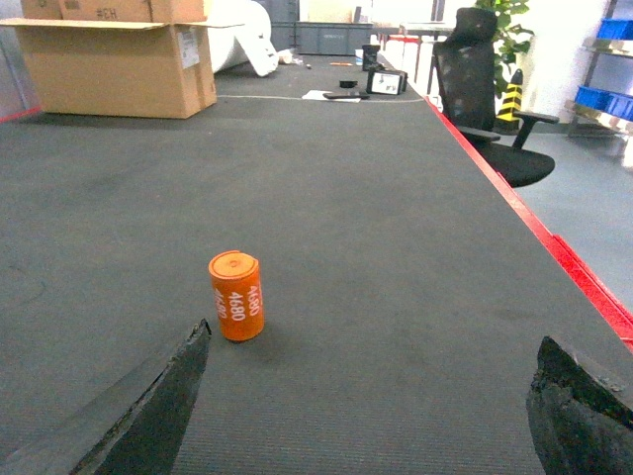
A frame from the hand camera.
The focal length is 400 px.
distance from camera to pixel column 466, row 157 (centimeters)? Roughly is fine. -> 93 centimeters.
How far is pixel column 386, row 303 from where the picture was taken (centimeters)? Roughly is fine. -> 46 centimeters.
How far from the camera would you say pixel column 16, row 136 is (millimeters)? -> 1001 millimeters.
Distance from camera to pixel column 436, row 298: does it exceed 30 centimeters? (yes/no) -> Yes.
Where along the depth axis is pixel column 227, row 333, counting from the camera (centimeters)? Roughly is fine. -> 39 centimeters.
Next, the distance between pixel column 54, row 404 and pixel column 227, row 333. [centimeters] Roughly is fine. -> 15 centimeters.
